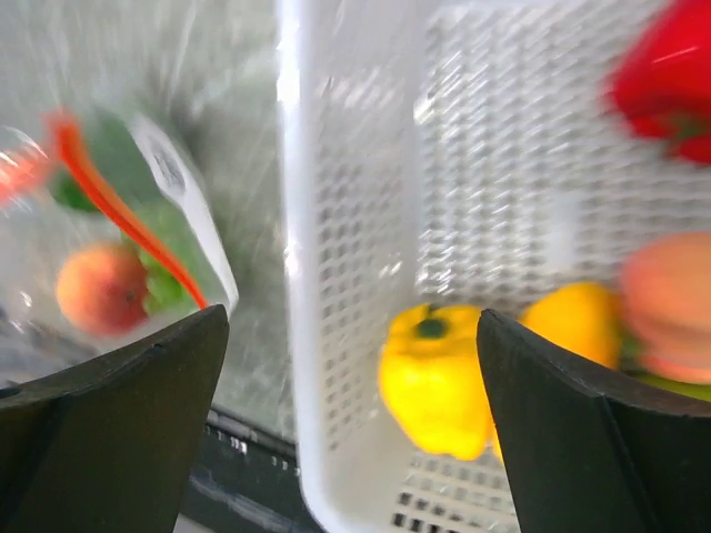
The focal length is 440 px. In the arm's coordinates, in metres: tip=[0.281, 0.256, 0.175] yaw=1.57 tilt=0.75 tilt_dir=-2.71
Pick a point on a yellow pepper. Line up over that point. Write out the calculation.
Yellow pepper: at (433, 393)
Spot straight below the gripper: (446, 246)
Error right in the image ≈ 0.009 m (as if seen from straight overhead; perspective puts the point's pixel left of the landing spot)
Error up in the image ≈ -0.072 m
Image right, in the arm's axes = (cos(yaw), sin(yaw)) = (cos(1.57), sin(1.57)) = (0.001, 1.000)
Image up, in the arm's axes = (-sin(yaw), cos(yaw)) = (-1.000, 0.001)
Move = error right · image right + error up · image up = 0.009 · (0.001, 1.000) + (-0.072) · (-1.000, 0.001) = (0.072, 0.009) m
Target = tip + move = (0.281, 0.256) + (0.072, 0.009) = (0.353, 0.265) m
Length of the move = √(0.072² + 0.009²) = 0.073 m
Lined up to begin with (within 0.02 m)? 0.073 ≥ 0.02, so no
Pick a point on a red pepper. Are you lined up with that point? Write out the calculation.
Red pepper: at (660, 91)
Spot straight below the gripper: (446, 246)
Error right in the image ≈ 0.102 m
Error up in the image ≈ 0.082 m
Image right, in the arm's axes = (cos(yaw), sin(yaw)) = (cos(1.57), sin(1.57)) = (0.001, 1.000)
Image up, in the arm's axes = (-sin(yaw), cos(yaw)) = (-1.000, 0.001)
Move = error right · image right + error up · image up = 0.102 · (0.001, 1.000) + 0.082 · (-1.000, 0.001) = (-0.082, 0.102) m
Target = tip + move = (0.281, 0.256) + (-0.082, 0.102) = (0.199, 0.358) m
Length of the move = √((-0.082)² + 0.102²) = 0.131 m
Lined up (within 0.02 m)? 0.131 ≥ 0.02, so no
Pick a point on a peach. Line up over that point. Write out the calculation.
Peach: at (102, 289)
Spot straight below the gripper: (446, 246)
Error right in the image ≈ -0.251 m
Error up in the image ≈ -0.037 m
Image right, in the arm's axes = (cos(yaw), sin(yaw)) = (cos(1.57), sin(1.57)) = (0.001, 1.000)
Image up, in the arm's axes = (-sin(yaw), cos(yaw)) = (-1.000, 0.001)
Move = error right · image right + error up · image up = -0.251 · (0.001, 1.000) + (-0.037) · (-1.000, 0.001) = (0.037, -0.251) m
Target = tip + move = (0.281, 0.256) + (0.037, -0.251) = (0.318, 0.005) m
Length of the move = √(0.037² + (-0.251)²) = 0.254 m
Lined up to begin with (within 0.02 m)? 0.254 ≥ 0.02, so no
